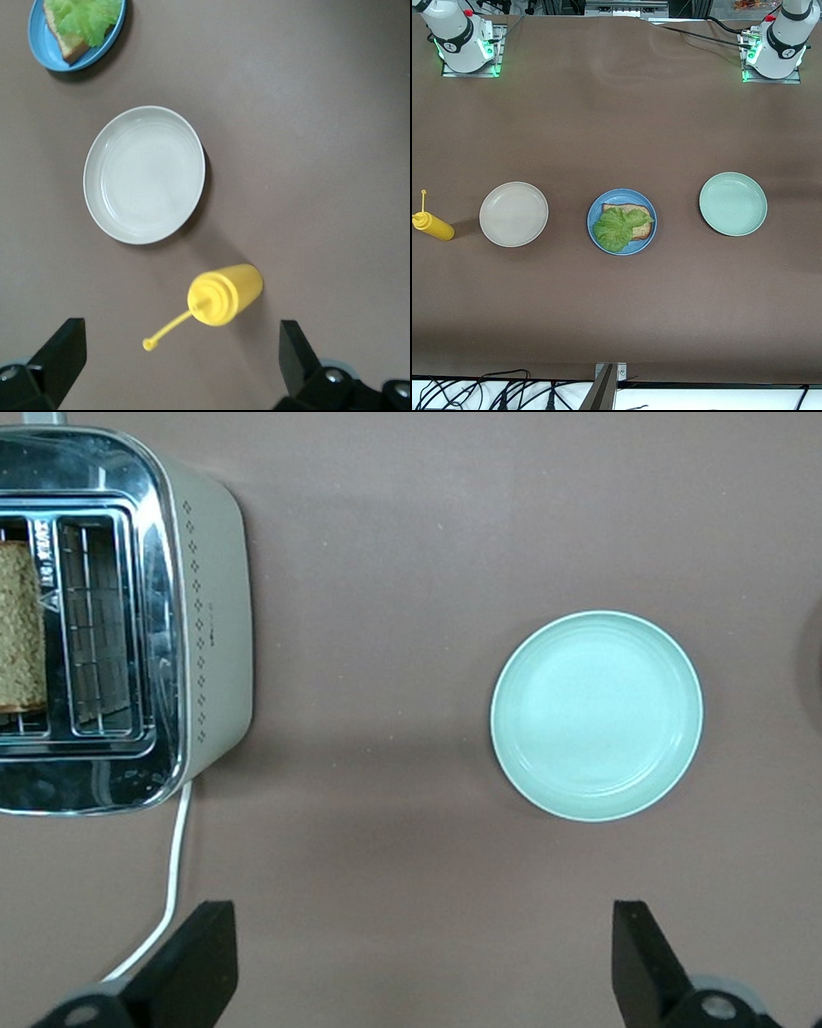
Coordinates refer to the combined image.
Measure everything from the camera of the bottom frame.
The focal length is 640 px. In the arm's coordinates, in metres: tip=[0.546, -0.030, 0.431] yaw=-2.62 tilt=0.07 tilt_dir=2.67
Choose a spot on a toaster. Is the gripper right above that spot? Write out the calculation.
Toaster: at (198, 625)
Where the gripper would land: (437, 670)
Offset right in the picture ≈ -0.162 m
Offset up in the picture ≈ 0.057 m
Picture right, in the arm's axes = (cos(yaw), sin(yaw)) = (cos(-2.62), sin(-2.62)) = (-0.867, -0.498)
Picture up, in the arm's axes = (-sin(yaw), cos(yaw)) = (0.498, -0.867)
Move = offset right × picture right + offset up × picture up = -0.162 × (-0.867, -0.498) + 0.057 × (0.498, -0.867) = (0.169, 0.031) m
Goal = tip + move = (0.546, -0.030) + (0.169, 0.031) = (0.715, 0.001) m
Length of the move = √(0.169² + 0.031²) = 0.172 m
Lined up (within 0.02 m)? 0.172 ≥ 0.02, so no
